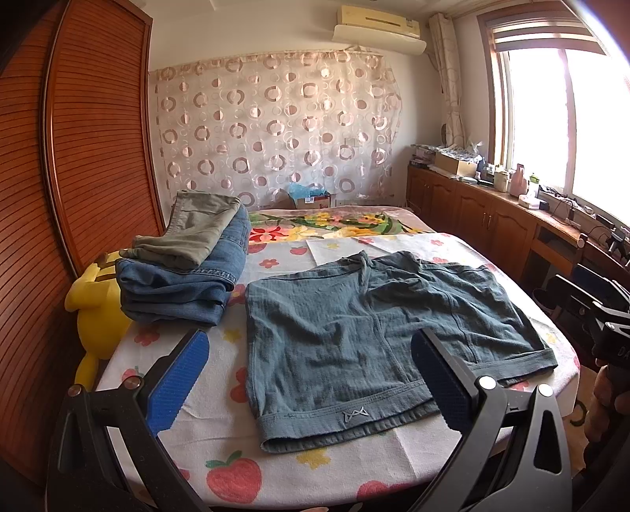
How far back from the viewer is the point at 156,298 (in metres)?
0.262

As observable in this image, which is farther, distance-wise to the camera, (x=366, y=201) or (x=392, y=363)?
(x=366, y=201)

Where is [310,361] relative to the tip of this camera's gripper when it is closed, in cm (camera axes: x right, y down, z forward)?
(0.1, 6.7, 11.8)

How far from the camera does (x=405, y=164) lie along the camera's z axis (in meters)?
2.069

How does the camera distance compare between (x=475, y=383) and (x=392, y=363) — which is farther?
(x=392, y=363)

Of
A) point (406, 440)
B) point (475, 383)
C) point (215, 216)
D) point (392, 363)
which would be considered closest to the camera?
point (475, 383)

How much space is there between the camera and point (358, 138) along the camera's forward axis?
1.905 m

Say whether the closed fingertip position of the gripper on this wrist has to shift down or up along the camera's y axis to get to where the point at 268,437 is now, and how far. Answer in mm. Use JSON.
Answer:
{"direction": "down", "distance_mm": 104}

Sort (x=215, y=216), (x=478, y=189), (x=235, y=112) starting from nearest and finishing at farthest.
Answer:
(x=215, y=216)
(x=478, y=189)
(x=235, y=112)

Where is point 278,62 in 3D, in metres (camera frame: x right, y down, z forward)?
(-0.262, -1.696, 1.496)

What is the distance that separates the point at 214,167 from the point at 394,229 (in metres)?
1.556

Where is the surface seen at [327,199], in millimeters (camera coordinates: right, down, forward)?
(150, -556, 1974)

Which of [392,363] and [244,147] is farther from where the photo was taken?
[244,147]

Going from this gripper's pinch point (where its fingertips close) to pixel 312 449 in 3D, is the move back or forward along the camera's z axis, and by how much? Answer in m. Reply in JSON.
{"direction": "forward", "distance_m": 0.036}

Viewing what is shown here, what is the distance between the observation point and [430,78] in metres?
1.621

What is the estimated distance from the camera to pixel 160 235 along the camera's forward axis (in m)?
1.145

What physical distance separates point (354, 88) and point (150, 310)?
2.214 metres

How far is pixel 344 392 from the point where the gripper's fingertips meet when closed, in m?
0.123

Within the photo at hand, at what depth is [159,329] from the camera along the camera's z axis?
291 millimetres

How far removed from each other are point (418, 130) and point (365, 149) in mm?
603

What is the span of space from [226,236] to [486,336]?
40.0cm

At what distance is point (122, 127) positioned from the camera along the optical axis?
698mm

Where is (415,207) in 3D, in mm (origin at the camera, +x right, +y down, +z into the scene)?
(989, -556, 2100)

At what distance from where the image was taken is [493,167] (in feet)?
4.608

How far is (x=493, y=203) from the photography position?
1191 mm

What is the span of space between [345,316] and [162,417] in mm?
260

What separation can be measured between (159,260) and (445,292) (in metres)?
0.400
